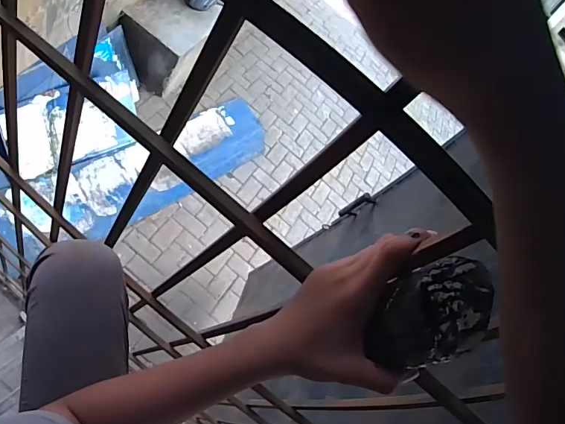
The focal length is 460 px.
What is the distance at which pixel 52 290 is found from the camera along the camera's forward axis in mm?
525

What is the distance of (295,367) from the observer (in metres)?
0.389

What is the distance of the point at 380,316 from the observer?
1.188 feet

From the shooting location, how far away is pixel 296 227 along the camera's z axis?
2.825 metres

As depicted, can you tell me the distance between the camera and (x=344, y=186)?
3118 mm

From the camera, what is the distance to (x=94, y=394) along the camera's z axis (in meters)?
0.416
